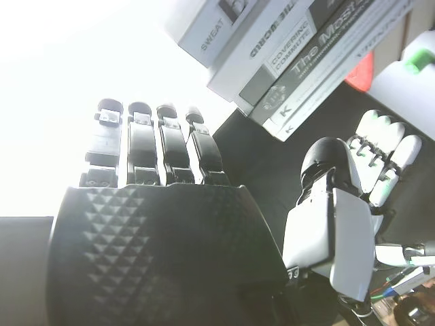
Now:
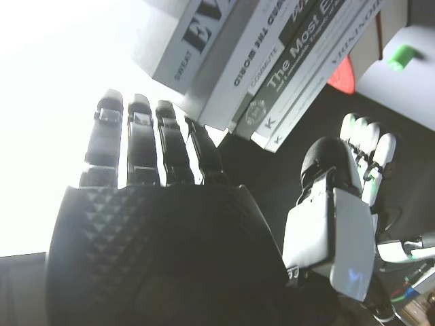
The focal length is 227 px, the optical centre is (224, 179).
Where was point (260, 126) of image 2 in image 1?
[275, 113]
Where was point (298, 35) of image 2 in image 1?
[332, 21]
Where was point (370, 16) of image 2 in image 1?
[401, 13]
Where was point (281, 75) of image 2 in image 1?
[307, 61]
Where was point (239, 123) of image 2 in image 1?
[256, 107]
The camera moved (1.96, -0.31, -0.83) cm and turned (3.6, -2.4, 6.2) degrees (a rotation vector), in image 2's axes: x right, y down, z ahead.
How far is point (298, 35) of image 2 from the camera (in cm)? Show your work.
Same point in image 1: (332, 21)
Lens distortion: too large to triangulate
Estimated depth ≈ 21.4 cm
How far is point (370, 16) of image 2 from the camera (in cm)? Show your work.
Same point in image 1: (401, 13)
Lens distortion: too large to triangulate
Estimated depth ≈ 25.9 cm
